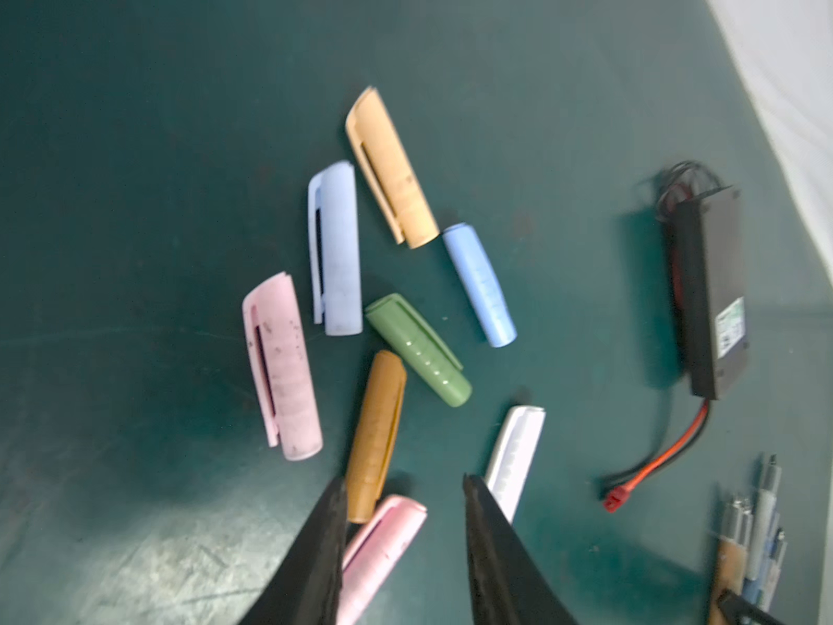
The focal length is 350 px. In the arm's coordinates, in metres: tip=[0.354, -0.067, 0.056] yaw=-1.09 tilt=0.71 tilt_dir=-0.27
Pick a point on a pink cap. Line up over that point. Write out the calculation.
Pink cap: pixel (275, 340)
Going straight down, the gripper lands at: (336, 445)
Offset right in the image ≈ -0.025 m
Offset up in the image ≈ 0.040 m
Image right, in the arm's axes = (cos(yaw), sin(yaw)) = (cos(-1.09), sin(-1.09)) = (0.462, -0.887)
Image up, in the arm's axes = (-sin(yaw), cos(yaw)) = (0.887, 0.462)
Move = offset right × image right + offset up × image up = -0.025 × (0.462, -0.887) + 0.040 × (0.887, 0.462) = (0.024, 0.041) m
Target = tip + move = (0.354, -0.067) + (0.024, 0.041) = (0.378, -0.026) m
Distance to move = √(0.024² + 0.041²) = 0.048 m
Lined up to begin with (within 0.02 m)? 0.048 ≥ 0.02, so no
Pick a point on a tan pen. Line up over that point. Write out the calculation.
Tan pen: pixel (738, 518)
Going straight down, the gripper lands at: (336, 445)
Offset right in the image ≈ 0.392 m
Offset up in the image ≈ -0.131 m
Image right, in the arm's axes = (cos(yaw), sin(yaw)) = (cos(-1.09), sin(-1.09)) = (0.462, -0.887)
Image up, in the arm's axes = (-sin(yaw), cos(yaw)) = (0.887, 0.462)
Move = offset right × image right + offset up × image up = 0.392 × (0.462, -0.887) + (-0.131) × (0.887, 0.462) = (0.065, -0.408) m
Target = tip + move = (0.354, -0.067) + (0.065, -0.408) = (0.419, -0.475) m
Distance to move = √(0.065² + (-0.408)²) = 0.413 m
Lined up to begin with (within 0.02 m)? 0.413 ≥ 0.02, so no
